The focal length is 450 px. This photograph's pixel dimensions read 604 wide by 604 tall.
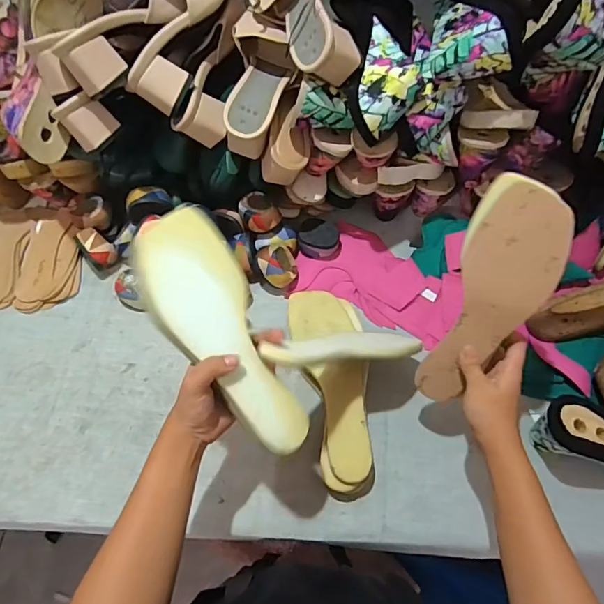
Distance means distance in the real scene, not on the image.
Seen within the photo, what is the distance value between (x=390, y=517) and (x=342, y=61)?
1.759 feet

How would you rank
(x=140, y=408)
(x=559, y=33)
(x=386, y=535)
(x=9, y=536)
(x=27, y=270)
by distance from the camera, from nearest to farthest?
(x=559, y=33), (x=386, y=535), (x=140, y=408), (x=27, y=270), (x=9, y=536)

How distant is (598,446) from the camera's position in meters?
0.488

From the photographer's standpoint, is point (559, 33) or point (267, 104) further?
point (267, 104)

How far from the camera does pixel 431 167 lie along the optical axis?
594 millimetres

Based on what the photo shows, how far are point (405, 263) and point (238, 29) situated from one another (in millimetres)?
377

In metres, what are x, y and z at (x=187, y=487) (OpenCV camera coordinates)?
(-0.102, 0.166, 0.400)

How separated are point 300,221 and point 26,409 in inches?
18.18

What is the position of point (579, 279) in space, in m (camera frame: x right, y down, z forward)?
(0.395, -0.032, 0.635)

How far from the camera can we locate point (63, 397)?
0.596m

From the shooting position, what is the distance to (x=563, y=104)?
0.577 meters

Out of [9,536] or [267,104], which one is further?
[9,536]

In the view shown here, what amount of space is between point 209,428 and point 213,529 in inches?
6.96

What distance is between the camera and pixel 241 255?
0.638 meters

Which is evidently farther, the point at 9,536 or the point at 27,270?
the point at 9,536

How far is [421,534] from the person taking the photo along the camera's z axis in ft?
1.731

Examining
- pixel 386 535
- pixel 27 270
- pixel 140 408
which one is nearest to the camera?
pixel 386 535

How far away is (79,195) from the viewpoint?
0.670 metres

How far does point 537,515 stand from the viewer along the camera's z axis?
0.378 m

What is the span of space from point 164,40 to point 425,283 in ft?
1.483

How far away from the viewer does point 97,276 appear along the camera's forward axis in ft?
2.226

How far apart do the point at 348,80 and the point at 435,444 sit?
0.453 m

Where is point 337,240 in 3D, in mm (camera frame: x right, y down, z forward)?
(53, -92, 664)
